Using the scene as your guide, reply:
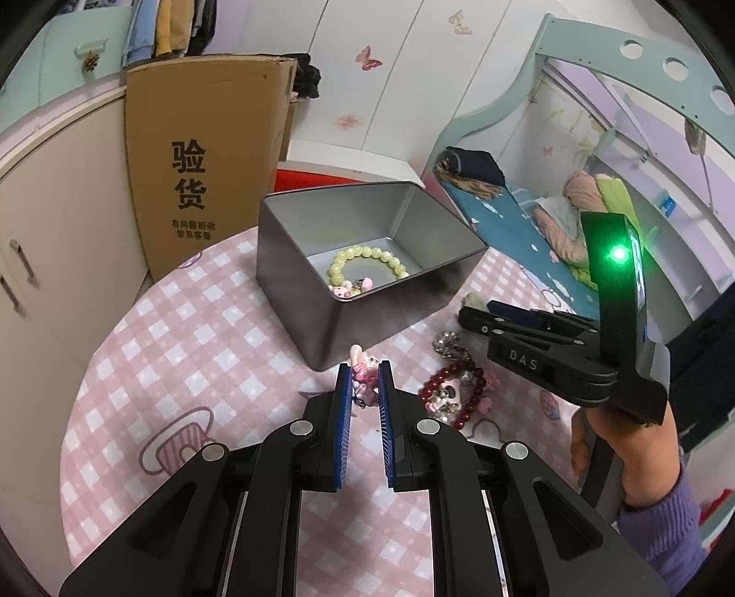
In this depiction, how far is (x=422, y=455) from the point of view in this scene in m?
0.068

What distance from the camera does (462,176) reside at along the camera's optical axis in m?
1.214

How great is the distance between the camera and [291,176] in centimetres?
103.4

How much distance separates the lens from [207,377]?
0.146 m

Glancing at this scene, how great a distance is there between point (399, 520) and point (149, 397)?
15.8cm

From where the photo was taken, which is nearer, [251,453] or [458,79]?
[251,453]

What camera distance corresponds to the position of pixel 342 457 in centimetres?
7.1

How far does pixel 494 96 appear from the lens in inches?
43.11

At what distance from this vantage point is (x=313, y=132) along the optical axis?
3.983ft

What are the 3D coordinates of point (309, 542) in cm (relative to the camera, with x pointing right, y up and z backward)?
(-2.7, -12.0, -10.5)

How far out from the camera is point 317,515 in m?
0.116

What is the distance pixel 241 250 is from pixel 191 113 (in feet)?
1.958

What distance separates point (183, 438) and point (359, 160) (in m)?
1.321

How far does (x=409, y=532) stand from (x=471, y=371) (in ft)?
0.401

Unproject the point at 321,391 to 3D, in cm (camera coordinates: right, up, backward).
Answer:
(-2.4, -5.1, -16.4)

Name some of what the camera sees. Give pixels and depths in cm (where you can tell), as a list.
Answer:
- open rectangular grey metal tin (293, 294): 15.4 cm
- green light (618, 254)
- pale yellow-green beaded bracelet (368, 267)
- pink checked cartoon cloth (183, 331): 15.8 cm

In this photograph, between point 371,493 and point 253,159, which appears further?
point 253,159

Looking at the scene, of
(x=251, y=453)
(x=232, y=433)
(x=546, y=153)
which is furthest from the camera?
(x=546, y=153)
